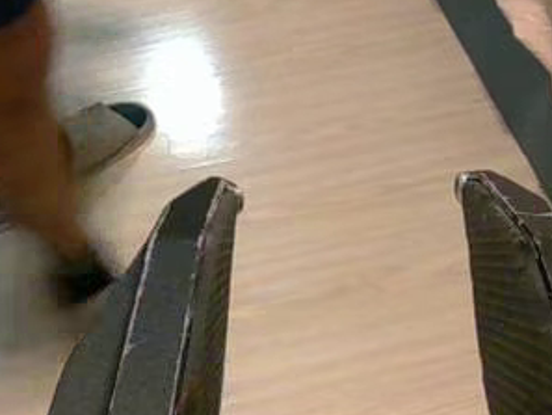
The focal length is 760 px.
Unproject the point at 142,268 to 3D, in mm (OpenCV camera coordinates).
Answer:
(-15, 7, 86)

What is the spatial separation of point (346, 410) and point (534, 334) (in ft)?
2.741

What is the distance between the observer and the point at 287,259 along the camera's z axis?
99.4cm

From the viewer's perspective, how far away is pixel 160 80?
119.5 centimetres

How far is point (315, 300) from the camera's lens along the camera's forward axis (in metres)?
0.959

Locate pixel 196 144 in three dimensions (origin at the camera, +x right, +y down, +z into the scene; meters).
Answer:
(-0.115, -0.092, 1.115)

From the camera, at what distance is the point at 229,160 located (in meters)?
1.092

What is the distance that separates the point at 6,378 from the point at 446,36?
823 mm

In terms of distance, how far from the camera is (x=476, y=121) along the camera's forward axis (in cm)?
112.0

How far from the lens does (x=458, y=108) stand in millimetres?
1137

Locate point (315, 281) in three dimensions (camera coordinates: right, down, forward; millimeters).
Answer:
(50, 92, 974)

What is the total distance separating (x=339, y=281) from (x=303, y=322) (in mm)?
70

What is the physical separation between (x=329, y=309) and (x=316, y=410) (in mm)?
122

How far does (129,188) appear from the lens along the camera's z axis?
3.507 feet

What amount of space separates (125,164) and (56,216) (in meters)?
0.278

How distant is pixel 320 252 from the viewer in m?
0.997

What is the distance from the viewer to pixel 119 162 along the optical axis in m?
1.098
